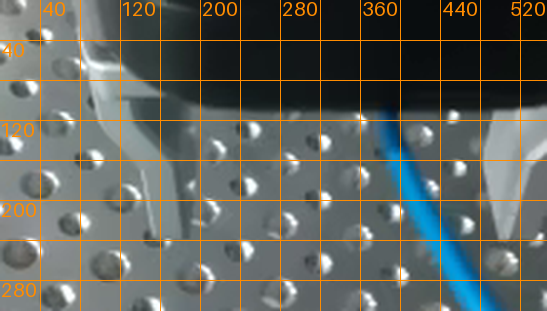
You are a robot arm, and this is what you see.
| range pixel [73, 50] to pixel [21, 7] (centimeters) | 2.3 |
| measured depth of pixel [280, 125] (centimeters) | 24.3 |
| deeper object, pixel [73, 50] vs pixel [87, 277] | pixel [73, 50] |
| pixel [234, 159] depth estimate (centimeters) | 23.2 |
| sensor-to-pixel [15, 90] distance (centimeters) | 23.4 |
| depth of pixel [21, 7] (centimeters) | 25.2 |
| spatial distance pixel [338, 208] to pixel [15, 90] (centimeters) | 9.1 |
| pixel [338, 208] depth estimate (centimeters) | 22.9 |
